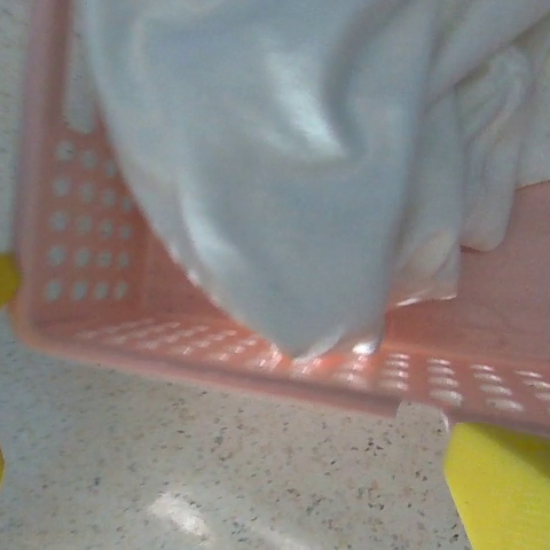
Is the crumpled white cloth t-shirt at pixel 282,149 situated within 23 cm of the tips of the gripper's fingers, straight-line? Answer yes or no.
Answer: yes
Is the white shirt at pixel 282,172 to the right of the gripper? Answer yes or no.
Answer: yes
